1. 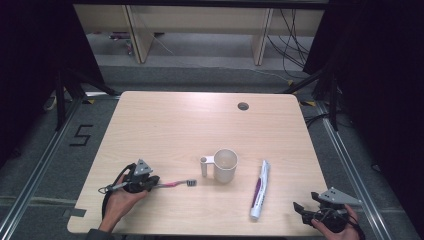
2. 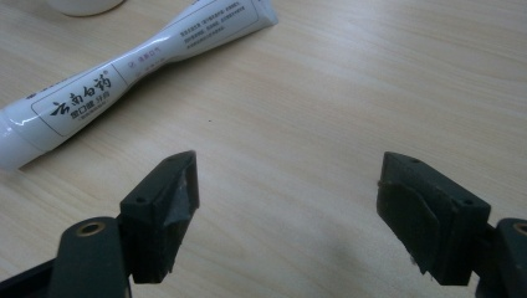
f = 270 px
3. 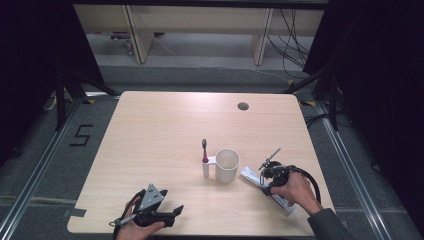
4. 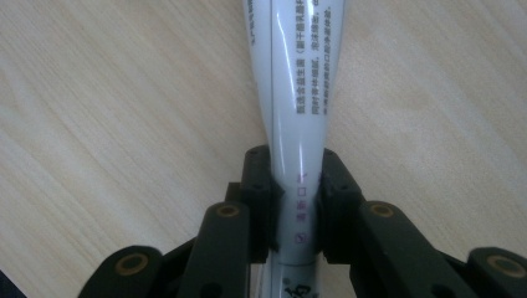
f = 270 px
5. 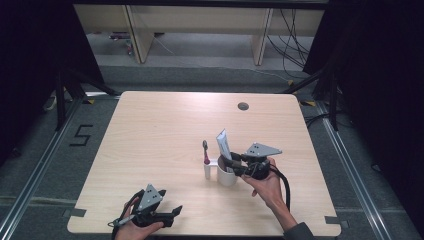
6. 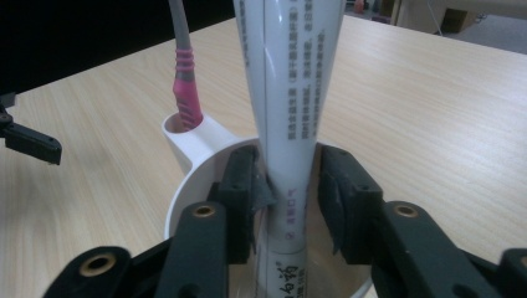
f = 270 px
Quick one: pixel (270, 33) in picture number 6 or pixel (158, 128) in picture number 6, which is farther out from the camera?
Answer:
Pixel (158, 128) in picture number 6 is the farther one.
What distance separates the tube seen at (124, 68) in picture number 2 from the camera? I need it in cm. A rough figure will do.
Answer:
Around 15 centimetres.
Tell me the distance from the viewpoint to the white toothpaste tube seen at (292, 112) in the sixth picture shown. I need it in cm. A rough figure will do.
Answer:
7 centimetres, roughly.
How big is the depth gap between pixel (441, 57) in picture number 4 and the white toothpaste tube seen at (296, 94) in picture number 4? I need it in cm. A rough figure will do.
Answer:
The gap is 4 centimetres.
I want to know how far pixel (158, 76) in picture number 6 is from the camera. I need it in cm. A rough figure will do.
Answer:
I'd estimate 39 centimetres.
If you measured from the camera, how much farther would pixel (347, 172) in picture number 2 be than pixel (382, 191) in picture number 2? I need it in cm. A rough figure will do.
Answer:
Depth difference is 5 centimetres.
